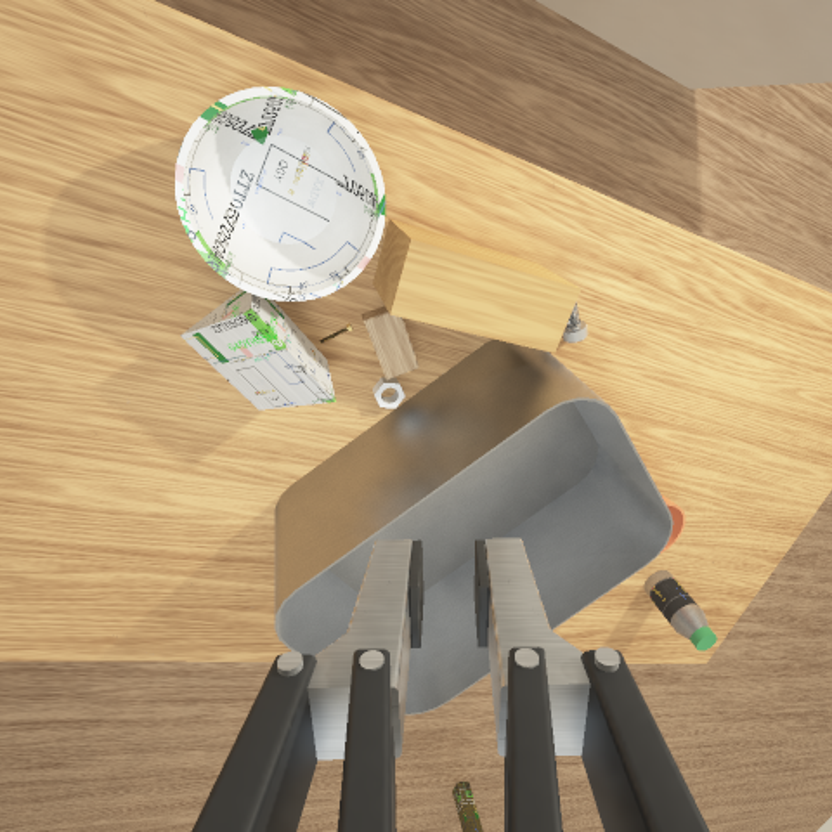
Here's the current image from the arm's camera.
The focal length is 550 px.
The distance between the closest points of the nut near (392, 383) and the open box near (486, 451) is 0.8 cm.
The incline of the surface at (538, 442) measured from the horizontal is 0 degrees.
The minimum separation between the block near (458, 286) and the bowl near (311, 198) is 1.6 cm.
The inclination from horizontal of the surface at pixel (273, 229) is 1 degree.
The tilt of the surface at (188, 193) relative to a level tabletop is 77 degrees.
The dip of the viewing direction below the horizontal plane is 59 degrees.
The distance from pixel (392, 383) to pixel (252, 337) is 14.5 cm.
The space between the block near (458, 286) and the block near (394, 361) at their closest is 1.0 cm.
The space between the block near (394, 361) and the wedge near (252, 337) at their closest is 4.3 cm.
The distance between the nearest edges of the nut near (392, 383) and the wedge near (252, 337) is 5.2 cm.
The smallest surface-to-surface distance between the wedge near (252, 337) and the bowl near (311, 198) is 0.6 cm.
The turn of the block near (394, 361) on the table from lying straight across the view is 72 degrees.
